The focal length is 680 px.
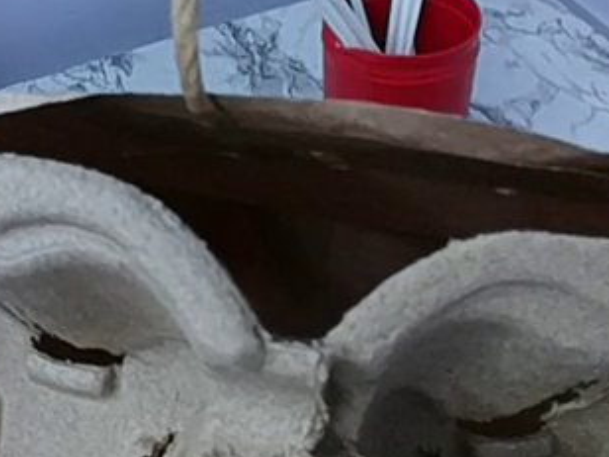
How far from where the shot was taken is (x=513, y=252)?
0.292ft

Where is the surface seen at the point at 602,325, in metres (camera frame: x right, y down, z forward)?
(0.043, 0.015, 0.093)

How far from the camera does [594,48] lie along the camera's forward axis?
2.125ft

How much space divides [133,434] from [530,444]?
0.07 m

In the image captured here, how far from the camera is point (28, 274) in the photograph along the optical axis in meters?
0.09

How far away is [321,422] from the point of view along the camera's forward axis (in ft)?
0.26

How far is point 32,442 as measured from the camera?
0.12m

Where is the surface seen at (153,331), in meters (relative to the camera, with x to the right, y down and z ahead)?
(-0.023, 0.016, 0.101)

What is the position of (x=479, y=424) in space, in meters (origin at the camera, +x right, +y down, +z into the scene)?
(0.030, 0.034, 0.114)

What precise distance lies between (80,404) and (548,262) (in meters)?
0.08

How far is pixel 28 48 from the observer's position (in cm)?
66.7

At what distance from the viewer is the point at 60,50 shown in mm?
686

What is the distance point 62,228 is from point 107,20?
0.66m

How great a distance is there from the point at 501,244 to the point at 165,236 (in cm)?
4.4

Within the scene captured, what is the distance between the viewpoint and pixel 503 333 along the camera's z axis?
3.67 inches

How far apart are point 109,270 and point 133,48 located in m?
0.69

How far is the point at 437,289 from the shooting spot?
86mm

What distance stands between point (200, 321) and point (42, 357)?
5.0 centimetres
